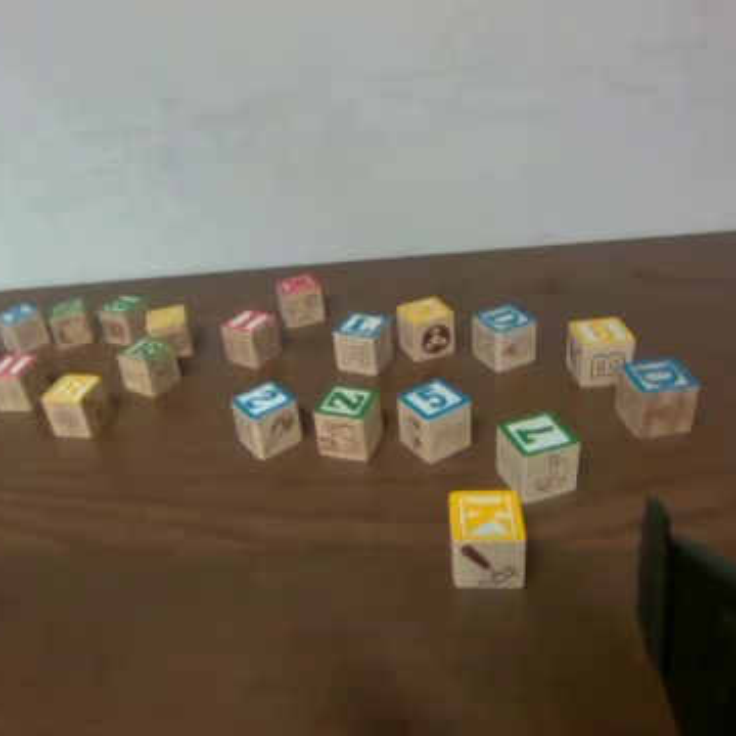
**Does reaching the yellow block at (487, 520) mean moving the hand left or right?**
right

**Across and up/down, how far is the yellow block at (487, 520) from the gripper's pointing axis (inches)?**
right by 3.3 inches, down by 4.3 inches

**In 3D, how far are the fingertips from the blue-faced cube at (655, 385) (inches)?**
around 12.6 inches

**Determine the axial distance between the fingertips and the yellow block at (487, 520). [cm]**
around 16.2 centimetres

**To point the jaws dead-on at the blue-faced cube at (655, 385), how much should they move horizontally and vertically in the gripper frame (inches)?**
right by 7.5 inches, down by 3.3 inches

